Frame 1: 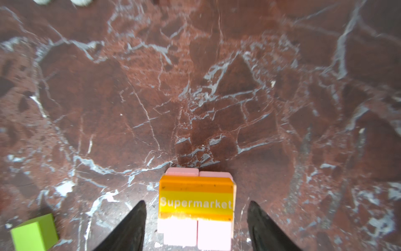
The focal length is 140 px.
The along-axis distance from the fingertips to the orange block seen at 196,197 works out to 1.4 centimeters.
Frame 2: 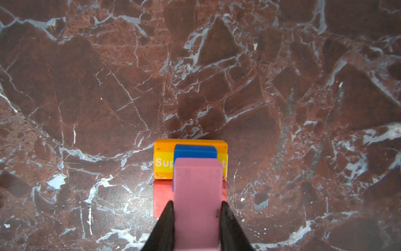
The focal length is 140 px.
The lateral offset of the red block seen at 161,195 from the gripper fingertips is 2.6 centimeters to the left.
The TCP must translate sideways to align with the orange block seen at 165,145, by 2.2 centimeters to the left.
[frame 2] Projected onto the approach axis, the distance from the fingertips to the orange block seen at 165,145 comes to 3.1 centimeters.
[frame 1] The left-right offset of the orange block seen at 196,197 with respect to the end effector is 0.2 centimeters to the right.
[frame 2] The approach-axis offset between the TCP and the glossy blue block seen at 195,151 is 2.0 centimeters.
